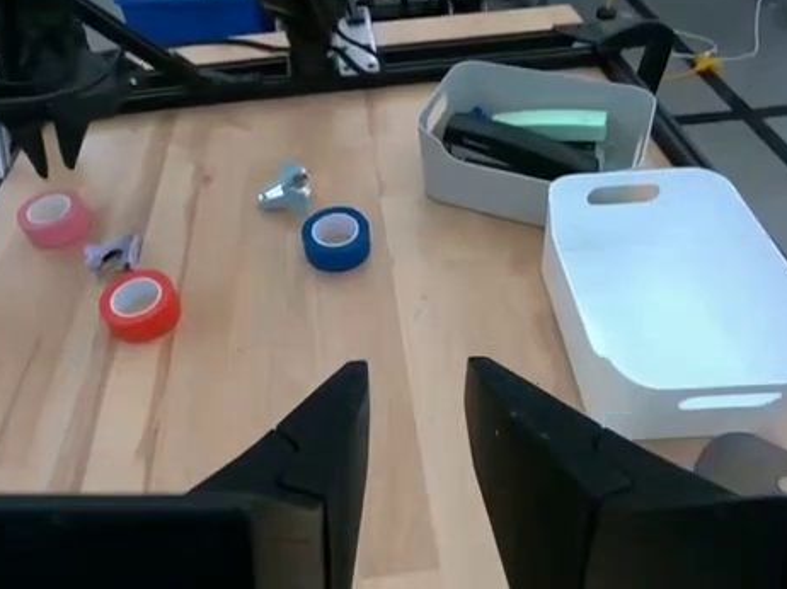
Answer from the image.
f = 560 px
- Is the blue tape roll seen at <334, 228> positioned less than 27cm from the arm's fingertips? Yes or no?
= No.
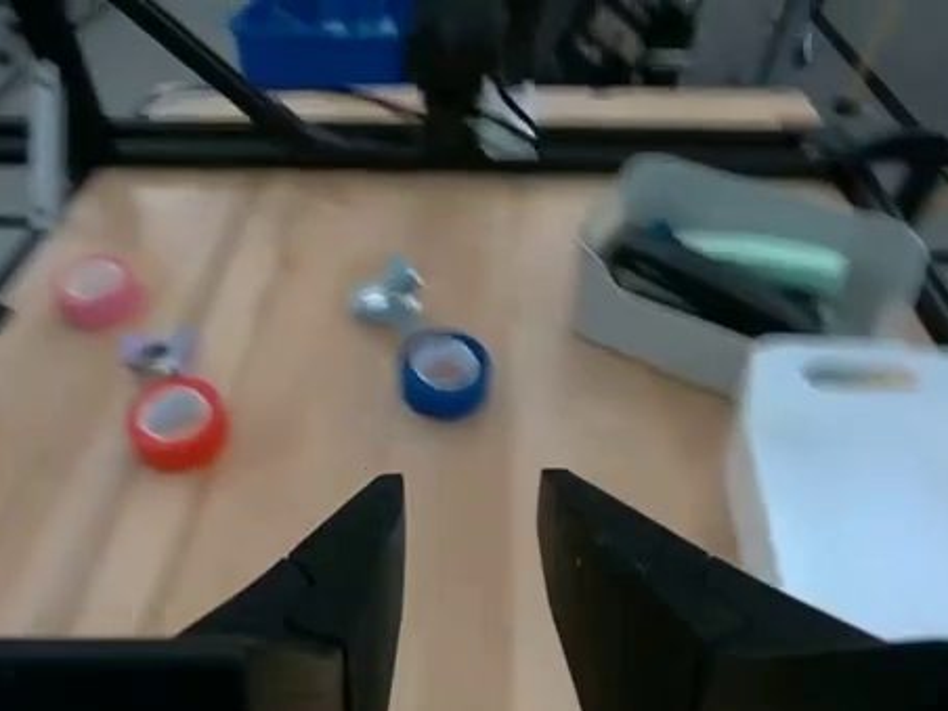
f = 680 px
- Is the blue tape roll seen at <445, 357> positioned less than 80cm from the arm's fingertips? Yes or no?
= Yes.
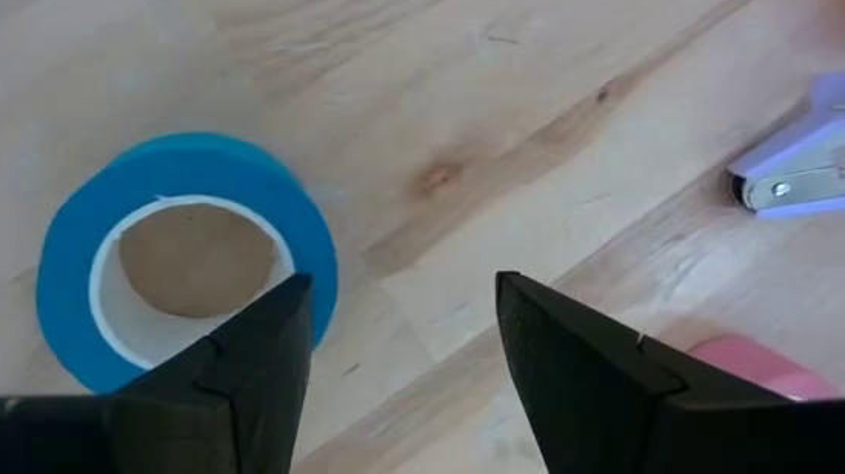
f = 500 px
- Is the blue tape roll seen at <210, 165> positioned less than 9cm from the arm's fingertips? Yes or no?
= Yes.
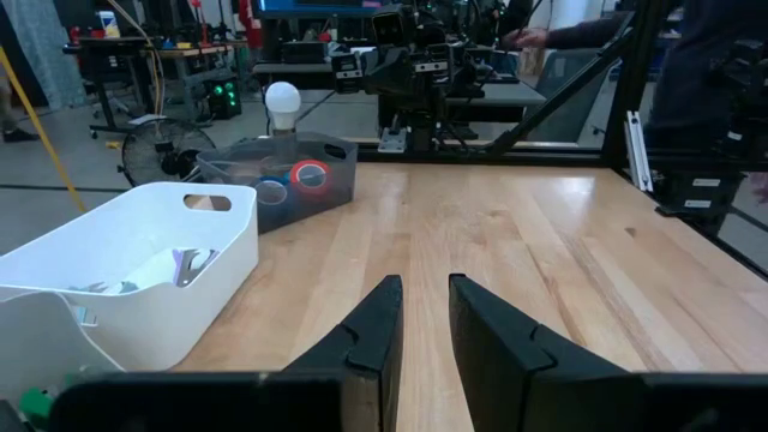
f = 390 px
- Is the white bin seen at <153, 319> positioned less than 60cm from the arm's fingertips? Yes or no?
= Yes.
